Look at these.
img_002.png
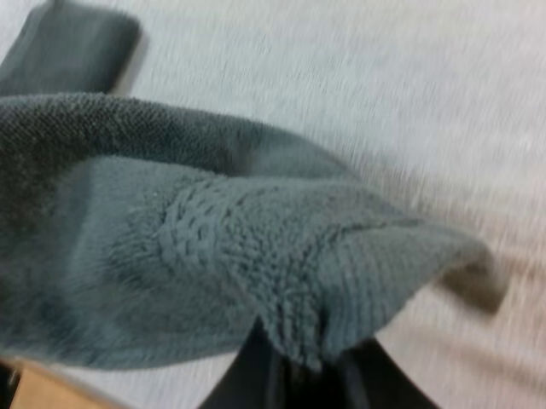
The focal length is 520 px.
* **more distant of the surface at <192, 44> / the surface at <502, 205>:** the surface at <192, 44>
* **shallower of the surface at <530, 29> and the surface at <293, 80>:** the surface at <530, 29>
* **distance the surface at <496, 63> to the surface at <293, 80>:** 16 cm
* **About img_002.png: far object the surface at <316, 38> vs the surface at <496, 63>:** the surface at <316, 38>
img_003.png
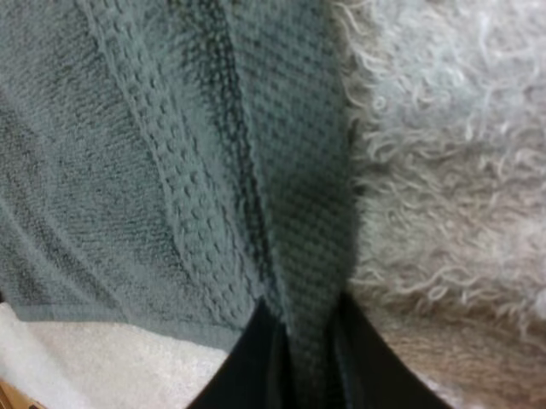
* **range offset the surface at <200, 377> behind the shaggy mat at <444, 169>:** 12 cm
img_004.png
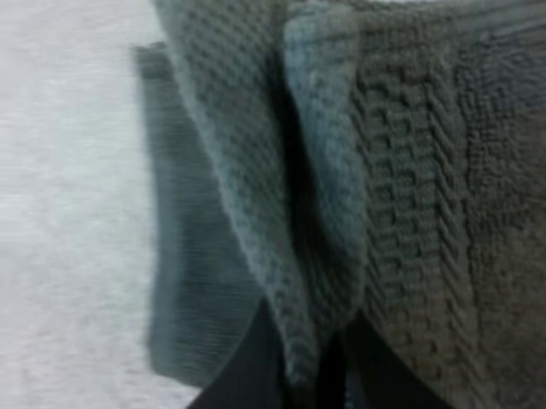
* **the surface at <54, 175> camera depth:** 25 cm
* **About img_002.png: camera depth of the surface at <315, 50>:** 43 cm
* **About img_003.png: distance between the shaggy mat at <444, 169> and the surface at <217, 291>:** 9 cm
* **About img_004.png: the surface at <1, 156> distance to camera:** 27 cm
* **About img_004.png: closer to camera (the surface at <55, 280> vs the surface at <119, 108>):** the surface at <119, 108>
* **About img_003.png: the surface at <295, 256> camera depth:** 11 cm
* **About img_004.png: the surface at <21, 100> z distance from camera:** 25 cm
